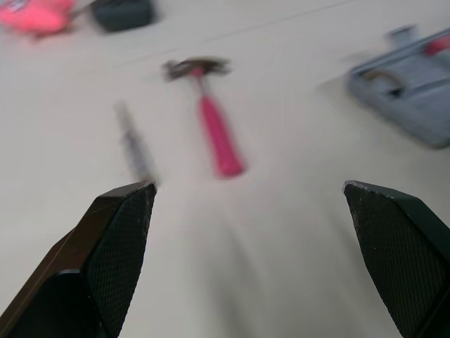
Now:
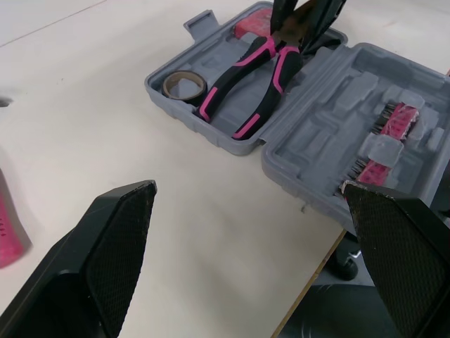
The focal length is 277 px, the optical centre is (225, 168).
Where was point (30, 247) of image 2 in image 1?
[248, 168]
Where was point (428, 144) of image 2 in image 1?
out of view
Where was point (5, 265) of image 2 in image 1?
[230, 174]
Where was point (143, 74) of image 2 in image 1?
[339, 69]
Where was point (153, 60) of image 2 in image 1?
[347, 60]
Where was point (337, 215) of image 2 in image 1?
out of view
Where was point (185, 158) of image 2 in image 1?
[380, 137]
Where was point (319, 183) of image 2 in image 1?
out of view
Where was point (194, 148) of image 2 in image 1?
[388, 132]
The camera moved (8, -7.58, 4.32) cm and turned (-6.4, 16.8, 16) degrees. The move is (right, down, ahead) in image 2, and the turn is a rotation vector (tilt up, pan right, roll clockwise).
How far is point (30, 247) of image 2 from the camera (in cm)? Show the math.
Same point in image 1: (248, 168)
Lens distortion: small
Corrected for the turn = (248, 168) rotated by (6.4, -16.8, -16) degrees = (161, 142)
Parallax in x = 161 − 30 = 131 px
Pixels from centre = 161 − 225 = -64 px
Depth = (focal length × move right − pixels from centre × move ahead) ÷ parallax = (277 × 8 − (-64) × 4.32) ÷ 131 = (2216 − (-276.48)) ÷ 131 = 2492.48 ÷ 131 = 19.0 cm
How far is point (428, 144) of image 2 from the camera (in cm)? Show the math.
Same point in image 1: out of view, so can't triangulate
Depth by eye ≈ 22.9 cm
